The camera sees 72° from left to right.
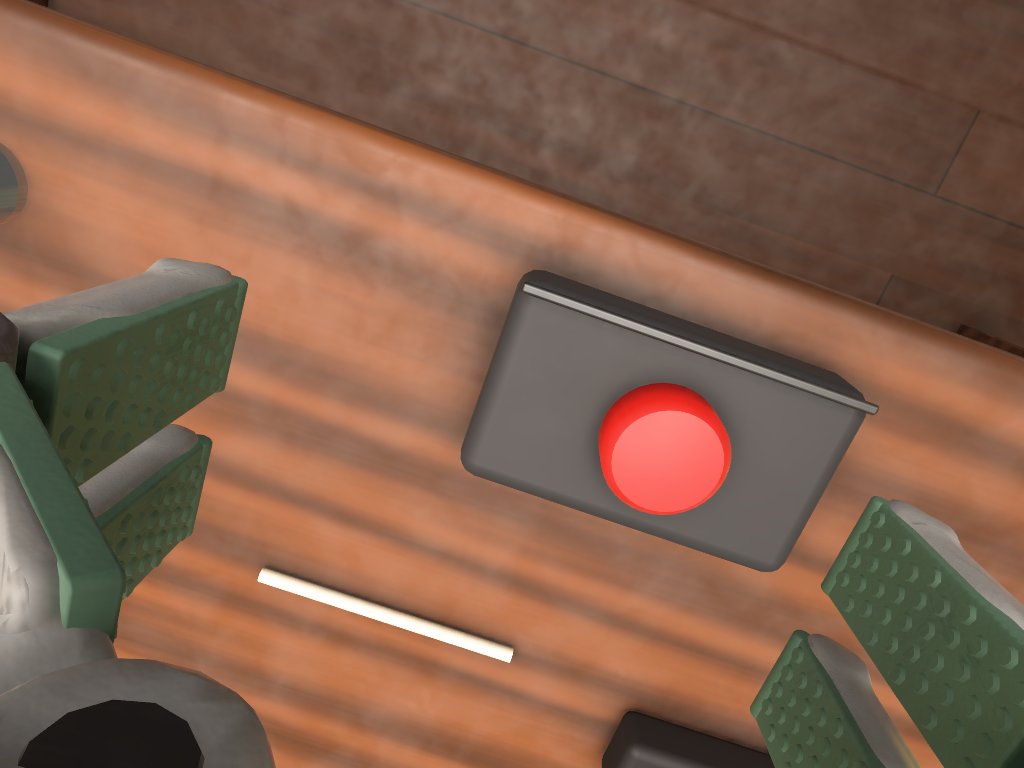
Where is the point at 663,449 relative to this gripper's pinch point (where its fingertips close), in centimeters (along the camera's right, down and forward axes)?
(7.4, 0.9, 22.1)

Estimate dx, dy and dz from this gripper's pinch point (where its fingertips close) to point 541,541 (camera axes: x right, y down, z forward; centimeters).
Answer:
(1.8, 8.0, 33.3)

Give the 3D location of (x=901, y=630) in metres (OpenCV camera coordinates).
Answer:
(0.059, 0.037, 0.106)

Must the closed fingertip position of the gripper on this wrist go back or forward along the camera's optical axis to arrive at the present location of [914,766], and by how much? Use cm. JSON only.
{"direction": "back", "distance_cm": 2.1}

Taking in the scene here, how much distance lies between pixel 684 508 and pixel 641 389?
0.065 metres

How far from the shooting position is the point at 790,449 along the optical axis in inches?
14.80

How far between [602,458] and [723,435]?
0.061 m

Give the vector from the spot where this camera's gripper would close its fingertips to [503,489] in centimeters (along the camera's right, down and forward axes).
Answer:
(-0.7, 4.4, 32.3)

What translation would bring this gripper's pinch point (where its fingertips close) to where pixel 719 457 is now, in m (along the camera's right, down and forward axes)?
(0.102, 0.013, 0.223)

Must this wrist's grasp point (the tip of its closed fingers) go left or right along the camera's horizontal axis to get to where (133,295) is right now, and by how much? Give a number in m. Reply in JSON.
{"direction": "left", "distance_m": 0.051}

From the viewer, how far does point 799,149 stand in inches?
42.14

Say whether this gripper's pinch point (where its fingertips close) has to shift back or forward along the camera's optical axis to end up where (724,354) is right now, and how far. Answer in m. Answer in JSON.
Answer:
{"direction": "forward", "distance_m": 0.231}

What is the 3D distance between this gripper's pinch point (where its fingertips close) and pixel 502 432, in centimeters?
25.6

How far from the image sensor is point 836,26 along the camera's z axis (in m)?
1.015

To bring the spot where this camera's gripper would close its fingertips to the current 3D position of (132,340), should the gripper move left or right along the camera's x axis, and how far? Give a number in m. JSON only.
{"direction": "left", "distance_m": 0.048}

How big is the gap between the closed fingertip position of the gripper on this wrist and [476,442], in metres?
0.261

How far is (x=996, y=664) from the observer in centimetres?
8.9

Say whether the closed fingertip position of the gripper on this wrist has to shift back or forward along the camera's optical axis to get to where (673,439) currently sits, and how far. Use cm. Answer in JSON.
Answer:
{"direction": "forward", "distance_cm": 21.9}

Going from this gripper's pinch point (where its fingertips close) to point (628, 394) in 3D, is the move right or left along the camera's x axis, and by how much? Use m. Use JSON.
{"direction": "right", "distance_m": 0.059}

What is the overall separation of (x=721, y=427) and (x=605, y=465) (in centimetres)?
6.1
